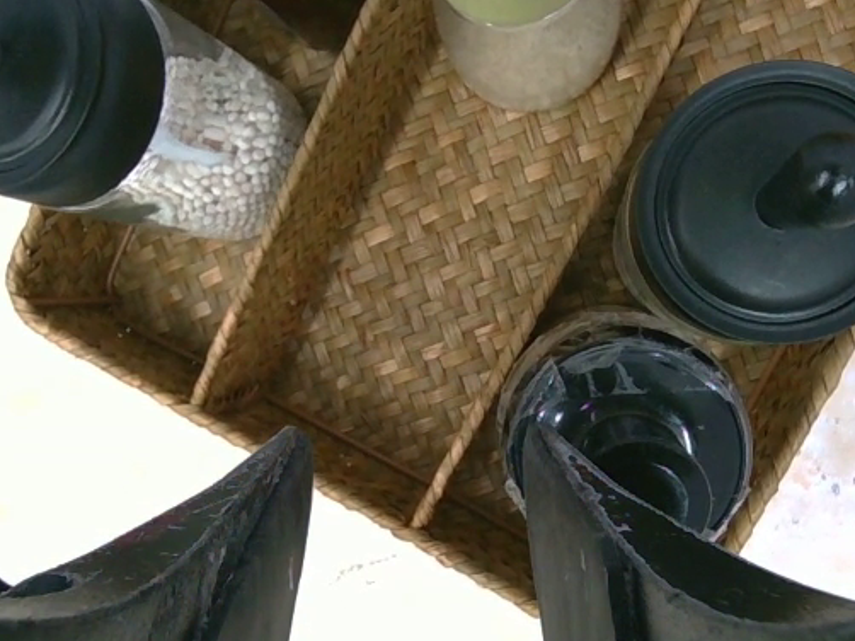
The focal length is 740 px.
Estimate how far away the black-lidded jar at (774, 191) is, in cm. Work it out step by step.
True span ≈ 6.0 cm
Opposite edges: (774, 62), (774, 341)
Span in pixels = 341 - 62 = 279 px
Distance from the camera = focal length · true span / span in pixels = 740 · 6.0 / 279 = 15.9 cm
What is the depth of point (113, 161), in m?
0.181
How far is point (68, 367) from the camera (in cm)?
32.2
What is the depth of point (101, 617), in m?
0.057
